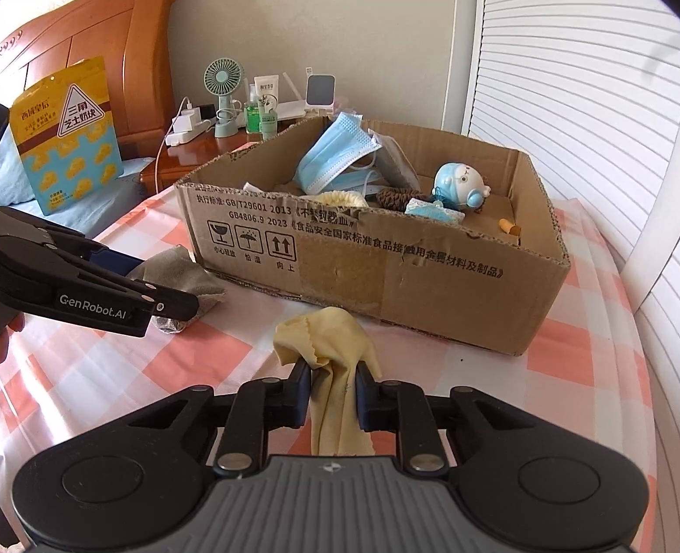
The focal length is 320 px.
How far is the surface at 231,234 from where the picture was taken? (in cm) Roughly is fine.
21 cm
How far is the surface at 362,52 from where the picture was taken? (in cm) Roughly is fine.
78 cm
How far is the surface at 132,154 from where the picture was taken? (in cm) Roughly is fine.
73 cm
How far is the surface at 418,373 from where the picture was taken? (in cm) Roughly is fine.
18 cm
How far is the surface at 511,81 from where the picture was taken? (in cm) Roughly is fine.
56 cm
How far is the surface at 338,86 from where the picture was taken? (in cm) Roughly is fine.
85 cm
